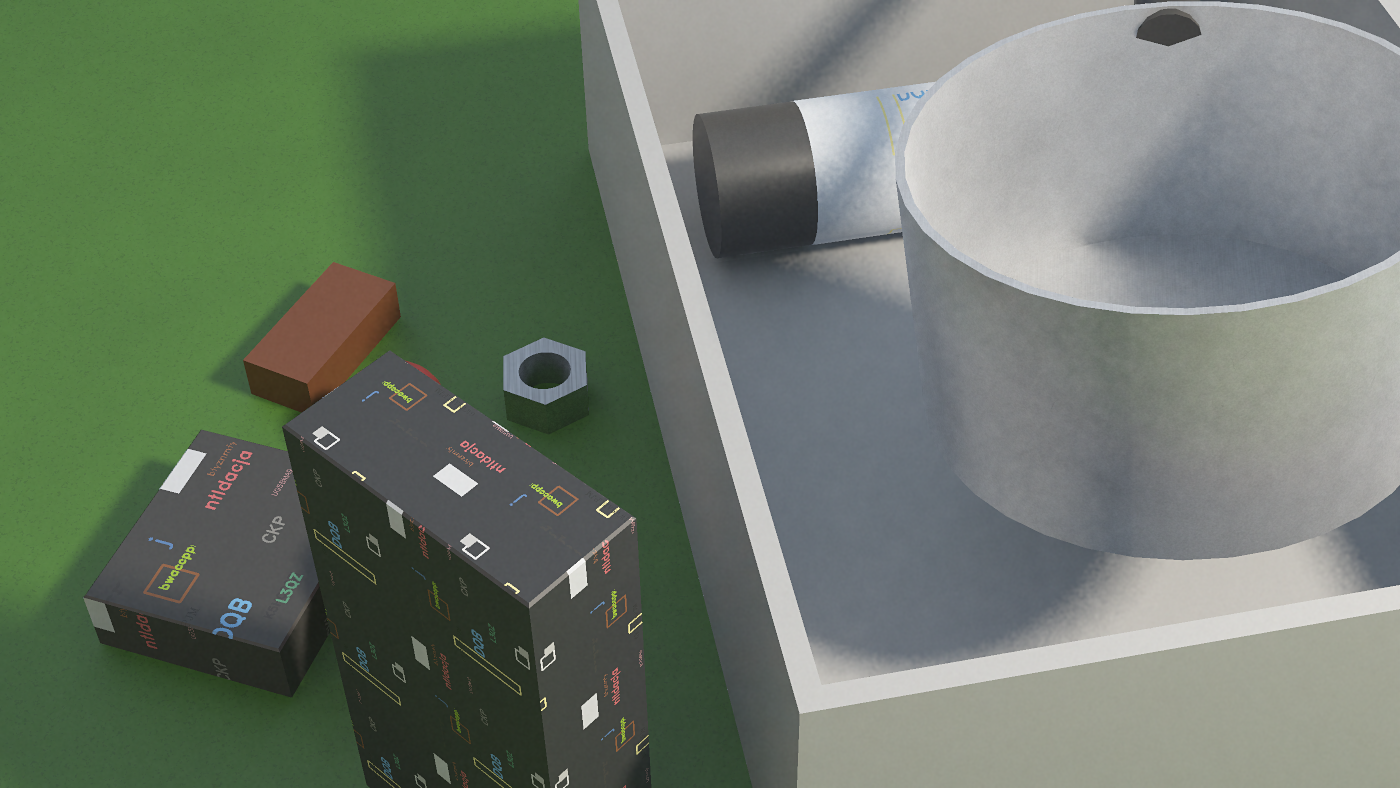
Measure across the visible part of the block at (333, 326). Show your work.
Actual size ≈ 6.8 cm
Edges: (267, 399), (378, 278)
Apparent size = √((378 - 267)² + (399 - 278)²) = 164 px
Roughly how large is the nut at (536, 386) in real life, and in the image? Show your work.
Actual size ≈ 3.2 cm
Edges: (503, 388), (587, 384)
Apparent size = √((587 - 503)² + (388 - 384)²) = 84 px
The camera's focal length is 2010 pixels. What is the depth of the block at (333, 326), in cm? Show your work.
Distance = focal length · actual size / apparent size = 2010 · 6.8 / 164 = 83.3 cm
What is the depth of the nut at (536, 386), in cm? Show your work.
Distance = focal length · actual size / apparent size = 2010 · 3.2 / 84 = 76.6 cm
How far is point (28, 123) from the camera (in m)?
0.92
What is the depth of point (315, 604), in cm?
69.5
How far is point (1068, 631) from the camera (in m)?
0.71
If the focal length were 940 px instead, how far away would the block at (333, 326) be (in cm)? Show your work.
Distance = focal length · actual size / apparent size = 940 · 6.8 / 164 = 39.0 cm
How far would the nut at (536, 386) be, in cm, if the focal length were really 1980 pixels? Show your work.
Distance = focal length · actual size / apparent size = 1980 · 3.2 / 84 = 75.4 cm
